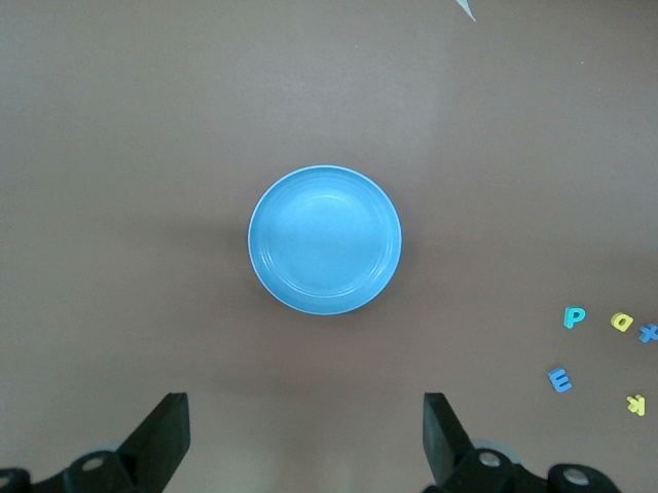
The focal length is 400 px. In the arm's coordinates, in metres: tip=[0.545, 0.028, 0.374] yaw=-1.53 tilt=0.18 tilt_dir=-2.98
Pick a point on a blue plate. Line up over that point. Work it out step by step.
Blue plate: at (325, 233)
Spot straight below the gripper: (317, 223)
Offset right in the image ≈ 0.010 m
Offset up in the image ≈ -0.013 m
Image right, in the arm's axes = (cos(yaw), sin(yaw)) = (cos(-1.53), sin(-1.53)) = (0.041, -0.999)
Image up, in the arm's axes = (-sin(yaw), cos(yaw)) = (0.999, 0.041)
Move = offset right · image right + offset up · image up = 0.010 · (0.041, -0.999) + (-0.013) · (0.999, 0.041) = (-0.013, -0.011) m
Goal = tip + move = (0.545, 0.028) + (-0.013, -0.011) = (0.532, 0.017) m
Length of the move = √((-0.013)² + (-0.011)²) = 0.017 m
Lined up before moving (within 0.02 m)? 0.017 < 0.02, so yes
